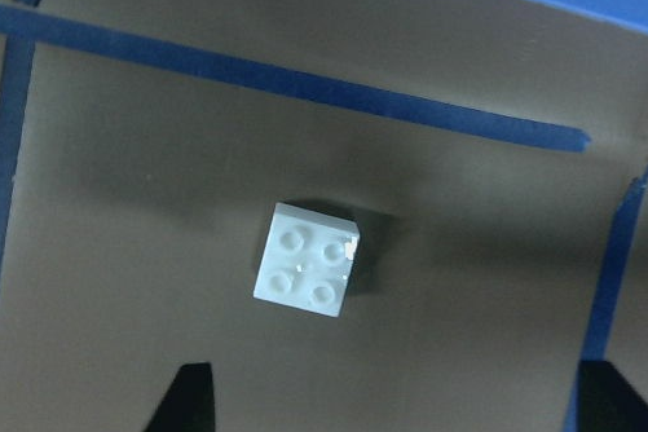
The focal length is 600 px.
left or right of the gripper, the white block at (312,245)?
left

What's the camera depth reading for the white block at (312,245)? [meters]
0.216 m

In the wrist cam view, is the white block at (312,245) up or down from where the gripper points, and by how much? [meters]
up 0.019 m

